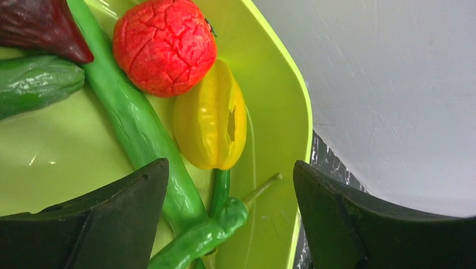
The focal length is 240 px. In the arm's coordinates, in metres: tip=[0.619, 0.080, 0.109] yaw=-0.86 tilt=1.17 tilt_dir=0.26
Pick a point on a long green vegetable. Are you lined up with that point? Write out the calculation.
Long green vegetable: at (146, 141)
Where the gripper would land if lowered straight down: (179, 164)
Gap right in the image ≈ -0.027 m
Gap up in the image ≈ 0.016 m
Image right, in the arm's axes = (cos(yaw), sin(yaw)) = (cos(-0.86), sin(-0.86)) = (0.652, -0.758)
Image up, in the arm's axes = (-sin(yaw), cos(yaw)) = (0.758, 0.652)
Move = gap right · image right + gap up · image up = -0.027 · (0.652, -0.758) + 0.016 · (0.758, 0.652) = (-0.005, 0.031) m
Target = tip + move = (0.619, 0.080) + (-0.005, 0.031) = (0.614, 0.111) m
Distance to move = √((-0.005)² + 0.031²) = 0.031 m
Lined up (within 0.02 m)? 0.031 ≥ 0.02, so no
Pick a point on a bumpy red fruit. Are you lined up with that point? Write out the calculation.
Bumpy red fruit: at (164, 46)
Where the gripper would land if lowered straight down: (179, 164)
Gap right in the image ≈ -0.036 m
Gap up in the image ≈ 0.072 m
Image right, in the arm's axes = (cos(yaw), sin(yaw)) = (cos(-0.86), sin(-0.86)) = (0.652, -0.758)
Image up, in the arm's axes = (-sin(yaw), cos(yaw)) = (0.758, 0.652)
Move = gap right · image right + gap up · image up = -0.036 · (0.652, -0.758) + 0.072 · (0.758, 0.652) = (0.031, 0.074) m
Target = tip + move = (0.619, 0.080) + (0.031, 0.074) = (0.650, 0.154) m
Distance to move = √(0.031² + 0.074²) = 0.080 m
Lined up (within 0.02 m)? 0.080 ≥ 0.02, so no
